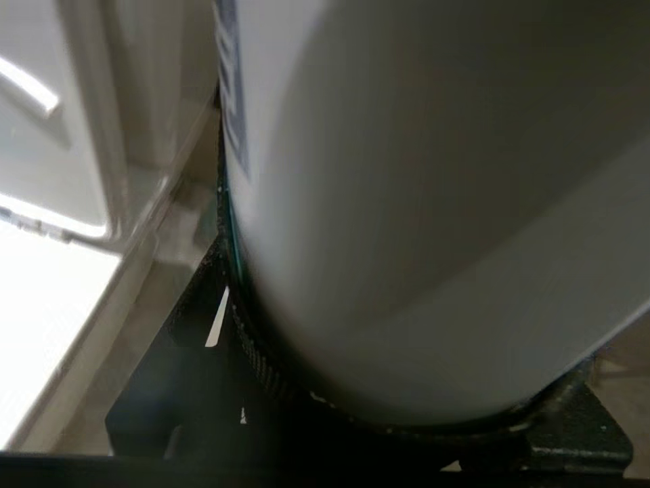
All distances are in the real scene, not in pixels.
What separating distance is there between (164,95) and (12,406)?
0.889 ft

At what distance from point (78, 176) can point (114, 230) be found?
0.222 feet

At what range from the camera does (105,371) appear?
0.451 meters

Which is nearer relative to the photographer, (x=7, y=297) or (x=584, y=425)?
(x=584, y=425)

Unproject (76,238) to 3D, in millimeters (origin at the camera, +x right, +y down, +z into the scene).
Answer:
(-224, -5, 376)

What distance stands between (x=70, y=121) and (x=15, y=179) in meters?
0.107

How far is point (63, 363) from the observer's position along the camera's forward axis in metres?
0.349

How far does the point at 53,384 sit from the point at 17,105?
0.757 ft

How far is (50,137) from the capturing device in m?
0.261

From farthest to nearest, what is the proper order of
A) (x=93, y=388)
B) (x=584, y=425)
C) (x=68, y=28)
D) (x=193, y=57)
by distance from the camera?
(x=93, y=388), (x=193, y=57), (x=68, y=28), (x=584, y=425)

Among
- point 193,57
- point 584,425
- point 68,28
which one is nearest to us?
point 584,425

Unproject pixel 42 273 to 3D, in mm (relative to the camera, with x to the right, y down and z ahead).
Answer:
(-246, 26, 362)

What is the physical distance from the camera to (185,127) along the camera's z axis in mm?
399

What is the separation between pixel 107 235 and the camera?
34.9 centimetres

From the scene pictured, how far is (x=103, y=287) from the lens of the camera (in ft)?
1.229

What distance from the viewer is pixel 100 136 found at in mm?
259

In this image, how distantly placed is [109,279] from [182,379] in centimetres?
34.9

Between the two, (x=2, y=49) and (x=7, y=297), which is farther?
(x=7, y=297)

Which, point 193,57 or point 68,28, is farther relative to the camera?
point 193,57

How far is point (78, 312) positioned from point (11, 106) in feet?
0.610

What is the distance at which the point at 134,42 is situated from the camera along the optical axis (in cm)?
24.6

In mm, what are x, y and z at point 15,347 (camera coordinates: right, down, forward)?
(-254, 85, 338)

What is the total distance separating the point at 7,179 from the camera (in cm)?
31.1
